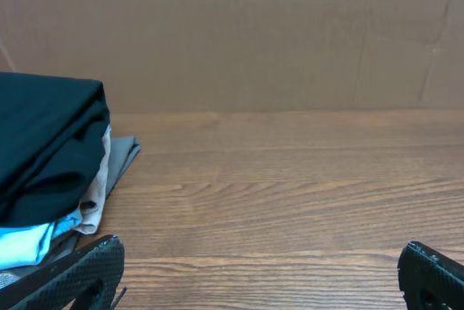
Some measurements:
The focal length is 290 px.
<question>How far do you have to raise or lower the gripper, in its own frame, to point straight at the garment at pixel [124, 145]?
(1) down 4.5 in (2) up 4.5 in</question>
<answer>1</answer>
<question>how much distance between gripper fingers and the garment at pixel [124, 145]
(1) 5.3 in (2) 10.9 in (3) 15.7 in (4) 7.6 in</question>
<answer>3</answer>
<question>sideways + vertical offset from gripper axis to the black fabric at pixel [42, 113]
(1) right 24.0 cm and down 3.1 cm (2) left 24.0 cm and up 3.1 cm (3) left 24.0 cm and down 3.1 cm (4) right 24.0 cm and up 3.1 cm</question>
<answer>3</answer>
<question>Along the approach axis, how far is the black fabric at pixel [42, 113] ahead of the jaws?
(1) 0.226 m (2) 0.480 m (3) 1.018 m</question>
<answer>1</answer>
